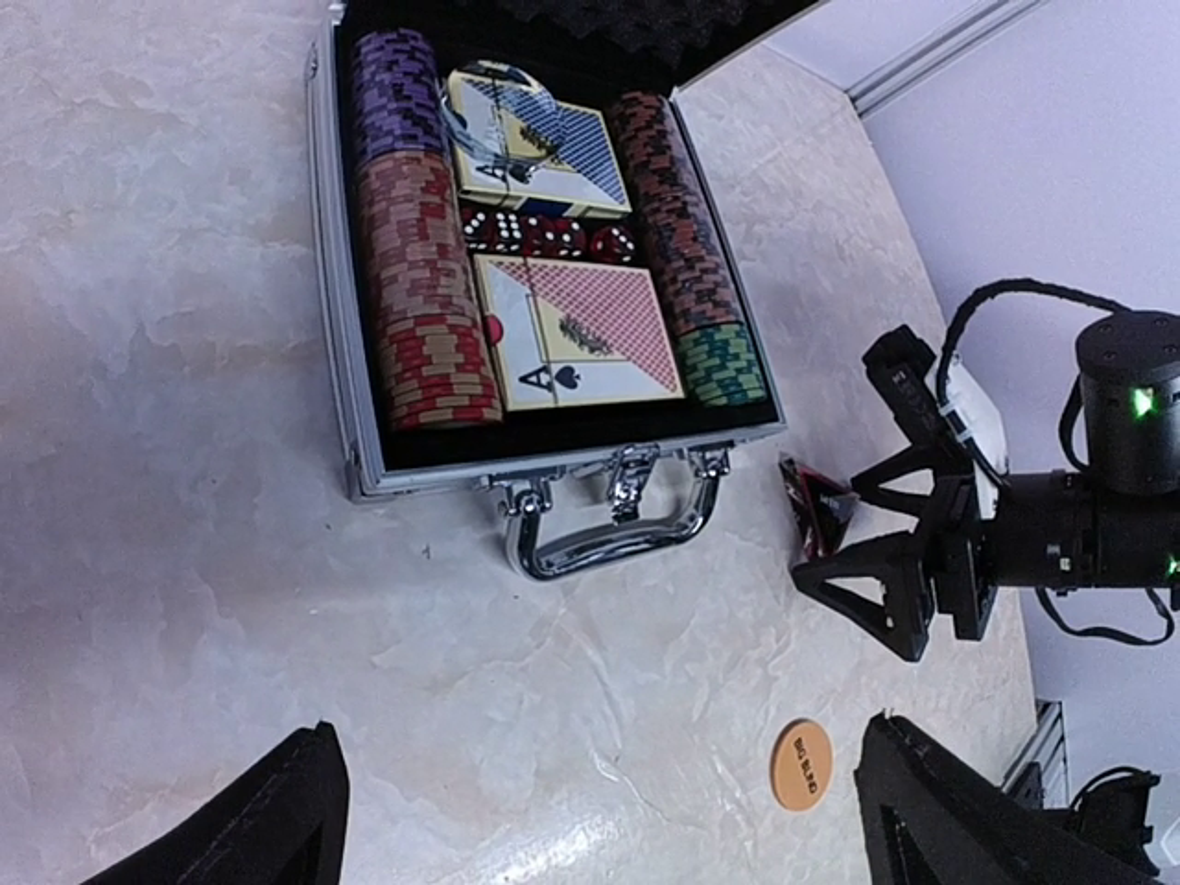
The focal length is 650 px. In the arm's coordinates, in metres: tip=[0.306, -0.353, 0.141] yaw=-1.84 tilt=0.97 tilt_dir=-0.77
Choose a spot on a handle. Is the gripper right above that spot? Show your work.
Handle: pixel (600, 544)
Going straight down, the gripper lands at: (369, 713)
Error right in the picture ≈ 0.088 m
Error up in the picture ≈ 0.067 m
Picture right, in the arm's axes = (cos(yaw), sin(yaw)) = (cos(-1.84), sin(-1.84)) = (-0.266, -0.964)
Picture up, in the arm's axes = (-sin(yaw), cos(yaw)) = (0.964, -0.266)
Move = error right × picture right + error up × picture up = 0.088 × (-0.266, -0.964) + 0.067 × (0.964, -0.266) = (0.041, -0.103) m
Target = tip + move = (0.306, -0.353) + (0.041, -0.103) = (0.347, -0.456) m
Distance to move = √(0.041² + (-0.103)²) = 0.111 m
Lined up (within 0.02 m)? 0.111 ≥ 0.02, so no
